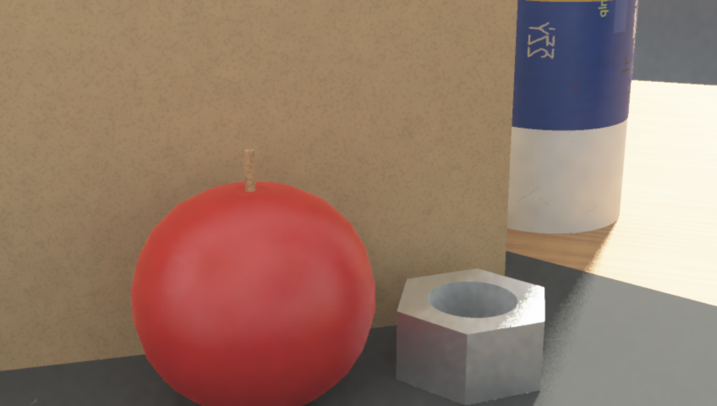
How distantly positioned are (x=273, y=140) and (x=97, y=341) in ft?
0.246

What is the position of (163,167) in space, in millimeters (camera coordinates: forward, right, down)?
(279, -53, -10)

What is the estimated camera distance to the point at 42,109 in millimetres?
266

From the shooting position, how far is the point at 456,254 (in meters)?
0.310

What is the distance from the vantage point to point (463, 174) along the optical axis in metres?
0.303

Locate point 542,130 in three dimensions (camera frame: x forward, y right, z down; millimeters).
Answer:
(378, 67, -26)

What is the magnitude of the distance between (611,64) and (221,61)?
163 millimetres

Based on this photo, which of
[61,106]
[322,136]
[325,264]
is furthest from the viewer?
[322,136]

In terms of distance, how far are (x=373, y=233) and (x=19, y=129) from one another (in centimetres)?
10.2

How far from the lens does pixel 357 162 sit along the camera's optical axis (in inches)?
11.53

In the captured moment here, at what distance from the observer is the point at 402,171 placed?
29.7cm

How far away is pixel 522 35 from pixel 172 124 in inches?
5.88

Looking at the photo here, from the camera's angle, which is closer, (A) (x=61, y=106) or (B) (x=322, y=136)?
(A) (x=61, y=106)

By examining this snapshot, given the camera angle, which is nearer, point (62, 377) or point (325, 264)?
point (325, 264)

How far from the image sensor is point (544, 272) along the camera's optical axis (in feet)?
1.153

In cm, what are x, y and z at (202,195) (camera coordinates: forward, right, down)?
(25.5, -3.9, -0.2)

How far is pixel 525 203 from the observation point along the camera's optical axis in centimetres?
38.9

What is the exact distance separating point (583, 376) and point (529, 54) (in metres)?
0.135

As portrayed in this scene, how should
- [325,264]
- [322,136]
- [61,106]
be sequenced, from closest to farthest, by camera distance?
[325,264], [61,106], [322,136]

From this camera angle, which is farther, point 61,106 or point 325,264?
point 61,106

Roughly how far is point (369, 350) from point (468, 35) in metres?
0.094

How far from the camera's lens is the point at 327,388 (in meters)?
0.253

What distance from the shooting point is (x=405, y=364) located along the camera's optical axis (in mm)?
276
